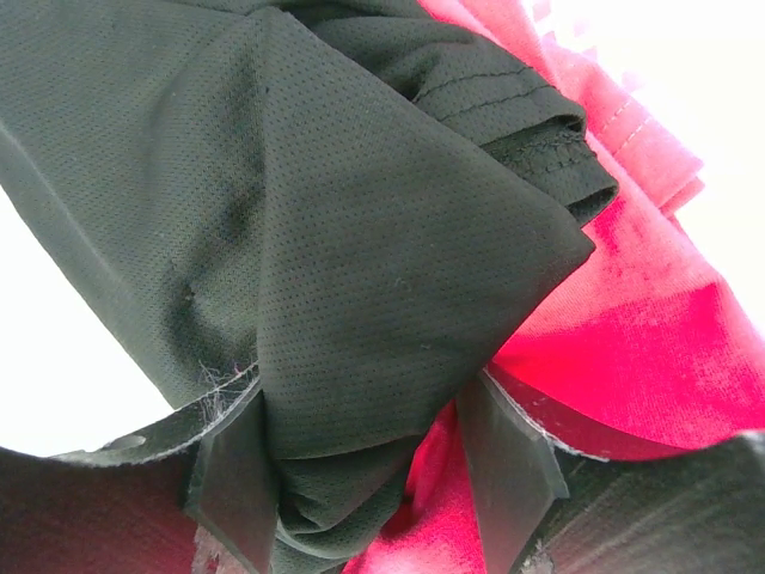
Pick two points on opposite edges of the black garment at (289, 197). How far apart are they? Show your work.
Physical span ≈ 14.6 cm
Opposite edges: (108, 327), (498, 48)
Apparent span = √((498 − 108)² + (327 − 48)²) = 480 px
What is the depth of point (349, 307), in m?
0.103
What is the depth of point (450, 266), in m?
0.105
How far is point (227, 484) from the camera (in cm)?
8.1
